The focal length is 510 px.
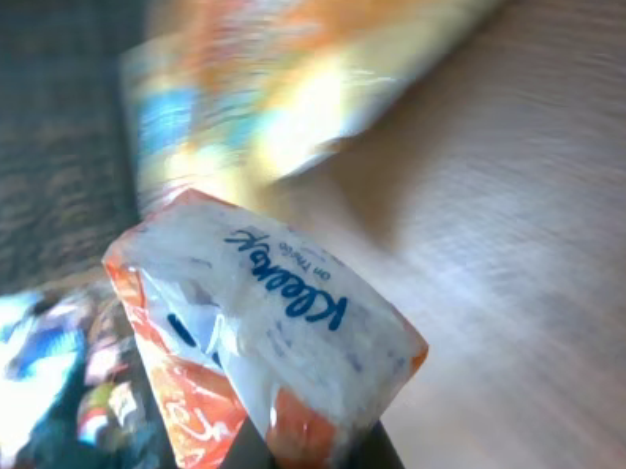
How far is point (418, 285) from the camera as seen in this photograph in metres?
0.17

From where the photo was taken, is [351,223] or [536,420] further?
[351,223]

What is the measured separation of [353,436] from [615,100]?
8.3 centimetres

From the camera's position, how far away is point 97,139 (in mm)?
457

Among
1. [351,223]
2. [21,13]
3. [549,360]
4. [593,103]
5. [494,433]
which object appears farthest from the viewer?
[21,13]

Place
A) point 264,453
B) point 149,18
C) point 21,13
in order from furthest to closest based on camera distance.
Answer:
point 149,18, point 21,13, point 264,453

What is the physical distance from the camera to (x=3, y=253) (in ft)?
1.48

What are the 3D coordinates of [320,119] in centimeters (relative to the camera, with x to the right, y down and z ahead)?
(0.2, -3.9, 17.5)

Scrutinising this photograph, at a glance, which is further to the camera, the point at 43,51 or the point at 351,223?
the point at 43,51

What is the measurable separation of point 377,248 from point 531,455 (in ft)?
0.28

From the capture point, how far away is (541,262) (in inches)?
4.95

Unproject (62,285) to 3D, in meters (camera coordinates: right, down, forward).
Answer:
(-0.244, 0.049, 0.497)

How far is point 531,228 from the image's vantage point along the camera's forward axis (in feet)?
0.41

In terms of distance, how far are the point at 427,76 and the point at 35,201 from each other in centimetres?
40.8

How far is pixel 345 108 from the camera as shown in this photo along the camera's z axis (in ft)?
0.55

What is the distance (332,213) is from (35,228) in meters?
0.35

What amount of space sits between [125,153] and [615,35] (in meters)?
0.45

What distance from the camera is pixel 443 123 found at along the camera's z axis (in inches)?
5.77

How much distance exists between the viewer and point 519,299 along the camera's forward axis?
0.441 ft

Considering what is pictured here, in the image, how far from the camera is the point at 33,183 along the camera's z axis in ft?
1.44

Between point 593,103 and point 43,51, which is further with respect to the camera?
point 43,51

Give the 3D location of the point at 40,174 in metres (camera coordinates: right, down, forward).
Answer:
(-0.236, -0.052, 0.440)

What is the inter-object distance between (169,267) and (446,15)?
3.84 inches
